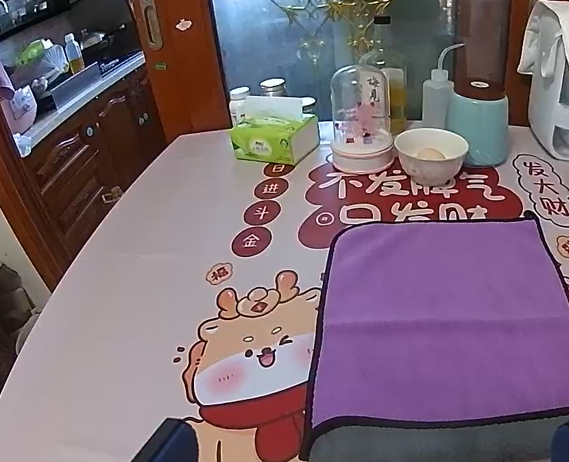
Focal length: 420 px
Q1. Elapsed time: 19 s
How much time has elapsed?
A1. 19 seconds

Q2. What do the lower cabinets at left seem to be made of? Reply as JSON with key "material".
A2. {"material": "wood"}

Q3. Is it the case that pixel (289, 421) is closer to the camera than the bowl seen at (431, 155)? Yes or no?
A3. yes

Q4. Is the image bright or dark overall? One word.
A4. Bright

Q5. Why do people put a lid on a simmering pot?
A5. To keep heat in

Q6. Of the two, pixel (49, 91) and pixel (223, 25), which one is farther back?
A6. pixel (49, 91)

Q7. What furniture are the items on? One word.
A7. Table

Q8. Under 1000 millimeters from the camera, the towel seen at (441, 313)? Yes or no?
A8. yes

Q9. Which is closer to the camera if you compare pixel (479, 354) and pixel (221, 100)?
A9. pixel (479, 354)

